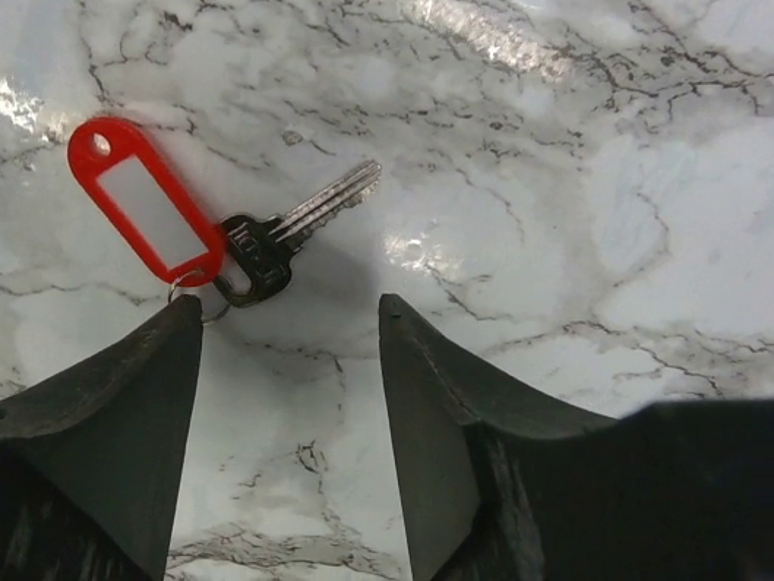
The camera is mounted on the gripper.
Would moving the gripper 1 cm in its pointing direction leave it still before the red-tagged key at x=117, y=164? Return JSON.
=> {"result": true}
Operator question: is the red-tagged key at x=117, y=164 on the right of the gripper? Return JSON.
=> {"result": false}
